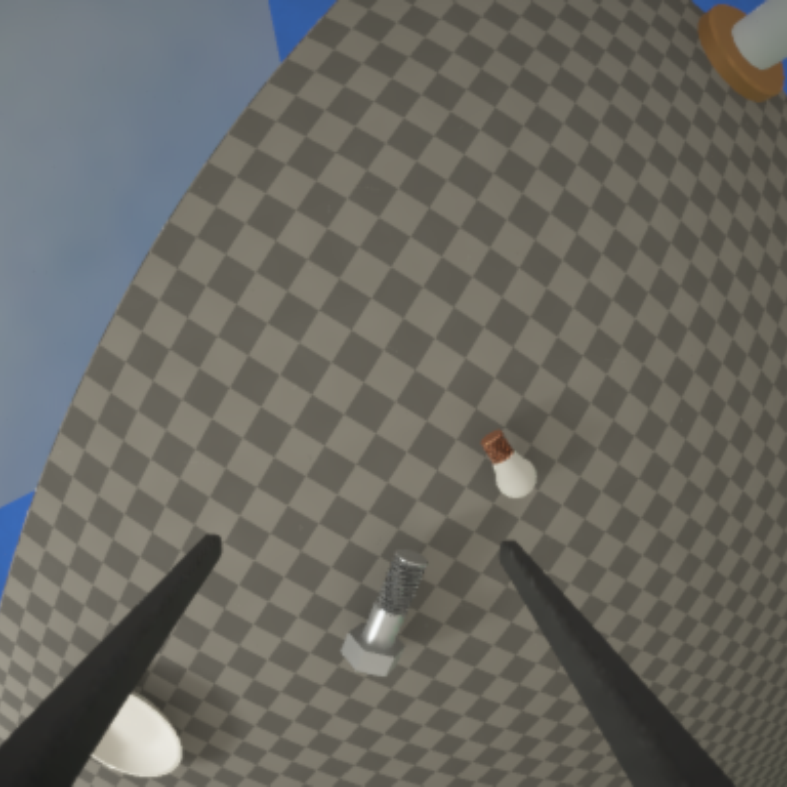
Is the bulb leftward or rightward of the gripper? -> right
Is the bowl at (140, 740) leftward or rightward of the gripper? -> left
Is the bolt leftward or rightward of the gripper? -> right
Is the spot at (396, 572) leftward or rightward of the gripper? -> right
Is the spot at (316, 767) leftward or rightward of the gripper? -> left
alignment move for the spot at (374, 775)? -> 0.8 centimeters right and 24.7 centimeters down
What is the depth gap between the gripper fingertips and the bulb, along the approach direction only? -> approximately 9.2 centimeters
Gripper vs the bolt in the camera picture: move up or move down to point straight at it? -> down
